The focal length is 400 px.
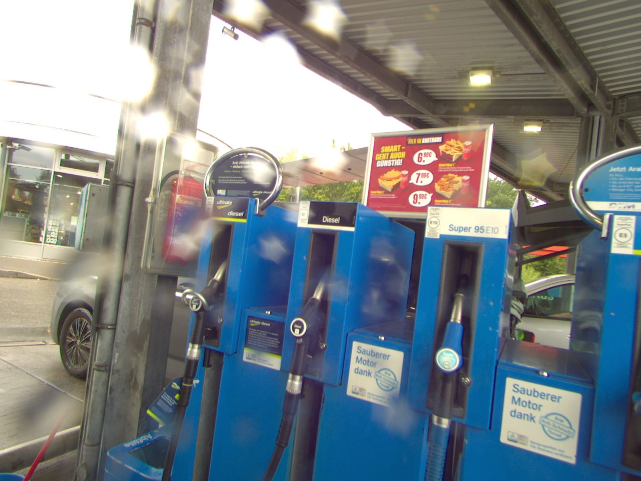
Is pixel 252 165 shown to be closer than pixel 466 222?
No

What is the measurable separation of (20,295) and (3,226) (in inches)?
294

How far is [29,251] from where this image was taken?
12.5m

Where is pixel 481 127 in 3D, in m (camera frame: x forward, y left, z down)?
(1.16, -0.46, -0.31)

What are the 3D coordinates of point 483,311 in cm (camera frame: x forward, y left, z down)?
(215, -87, 37)

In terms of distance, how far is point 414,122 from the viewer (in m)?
1.23

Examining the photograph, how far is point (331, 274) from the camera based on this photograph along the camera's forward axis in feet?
6.33

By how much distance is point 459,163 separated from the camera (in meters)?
1.39

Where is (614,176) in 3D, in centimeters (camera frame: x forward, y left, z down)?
(745, -530, -109)

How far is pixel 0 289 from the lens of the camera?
7.67 m

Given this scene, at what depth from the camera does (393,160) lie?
1.37 m

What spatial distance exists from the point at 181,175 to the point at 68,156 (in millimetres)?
14976

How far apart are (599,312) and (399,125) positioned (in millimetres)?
959

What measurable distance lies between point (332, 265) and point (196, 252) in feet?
2.19

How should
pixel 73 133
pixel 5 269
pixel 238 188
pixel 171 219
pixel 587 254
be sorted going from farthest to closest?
pixel 73 133
pixel 5 269
pixel 171 219
pixel 238 188
pixel 587 254

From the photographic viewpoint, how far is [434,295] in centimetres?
219

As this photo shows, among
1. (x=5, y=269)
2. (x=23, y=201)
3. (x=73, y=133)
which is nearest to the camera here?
(x=5, y=269)

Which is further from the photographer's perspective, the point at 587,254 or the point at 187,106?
the point at 187,106

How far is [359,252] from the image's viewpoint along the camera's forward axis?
1183 millimetres

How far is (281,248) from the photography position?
1476 mm

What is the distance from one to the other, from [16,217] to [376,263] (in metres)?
15.8

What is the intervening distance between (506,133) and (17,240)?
52.5ft

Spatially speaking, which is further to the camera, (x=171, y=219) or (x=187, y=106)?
(x=187, y=106)
